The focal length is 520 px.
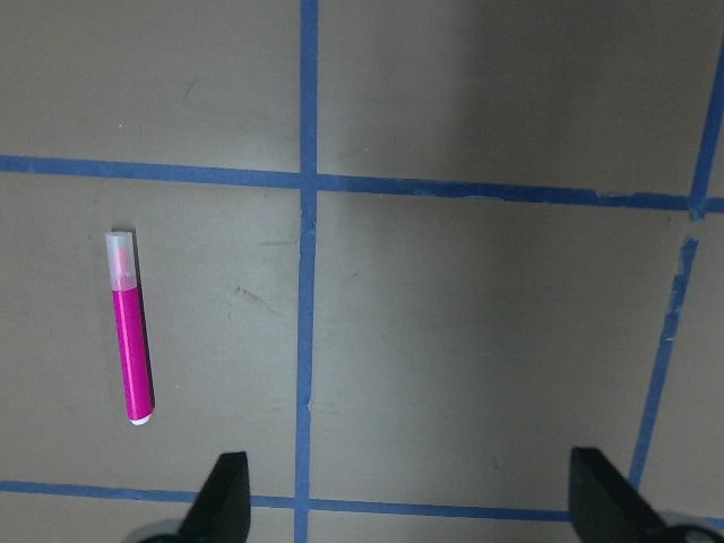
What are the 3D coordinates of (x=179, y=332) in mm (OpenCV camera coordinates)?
(-125, 39, 352)

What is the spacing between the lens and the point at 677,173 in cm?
31.9

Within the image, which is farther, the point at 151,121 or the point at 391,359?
the point at 391,359

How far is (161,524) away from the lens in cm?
39.9

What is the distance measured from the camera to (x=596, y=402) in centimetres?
36.5

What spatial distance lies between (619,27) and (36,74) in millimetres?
336

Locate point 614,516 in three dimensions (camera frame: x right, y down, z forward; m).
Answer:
(0.056, 0.055, 0.118)

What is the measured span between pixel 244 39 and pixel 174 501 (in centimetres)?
32.7

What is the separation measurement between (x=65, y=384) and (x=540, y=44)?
377mm

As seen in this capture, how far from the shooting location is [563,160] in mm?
317

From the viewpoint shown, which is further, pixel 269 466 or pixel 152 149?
pixel 269 466

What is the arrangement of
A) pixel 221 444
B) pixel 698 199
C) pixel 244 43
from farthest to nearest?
pixel 221 444, pixel 698 199, pixel 244 43

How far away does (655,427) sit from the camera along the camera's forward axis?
14.58 inches

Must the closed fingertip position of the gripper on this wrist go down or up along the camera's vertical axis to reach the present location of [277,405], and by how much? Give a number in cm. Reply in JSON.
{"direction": "down", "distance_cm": 3.5}

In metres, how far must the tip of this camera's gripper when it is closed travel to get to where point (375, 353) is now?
0.195

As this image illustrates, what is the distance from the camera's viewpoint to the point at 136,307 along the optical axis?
1.123ft

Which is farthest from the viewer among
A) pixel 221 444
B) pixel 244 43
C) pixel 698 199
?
pixel 221 444

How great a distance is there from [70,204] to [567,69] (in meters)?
0.310

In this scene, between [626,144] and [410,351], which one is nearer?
[626,144]

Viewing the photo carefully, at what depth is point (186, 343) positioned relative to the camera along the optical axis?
1.163 ft

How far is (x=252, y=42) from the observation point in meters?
0.299

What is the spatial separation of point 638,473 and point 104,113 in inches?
17.10

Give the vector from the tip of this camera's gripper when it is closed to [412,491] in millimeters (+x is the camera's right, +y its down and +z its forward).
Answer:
(23, 104, 227)

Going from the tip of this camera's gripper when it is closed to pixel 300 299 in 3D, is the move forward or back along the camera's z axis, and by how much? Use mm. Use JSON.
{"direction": "forward", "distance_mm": 184}

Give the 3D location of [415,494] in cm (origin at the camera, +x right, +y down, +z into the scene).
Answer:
(3.8, 16.4, 38.9)

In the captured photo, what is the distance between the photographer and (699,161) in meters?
0.316

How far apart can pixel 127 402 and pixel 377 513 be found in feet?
0.650
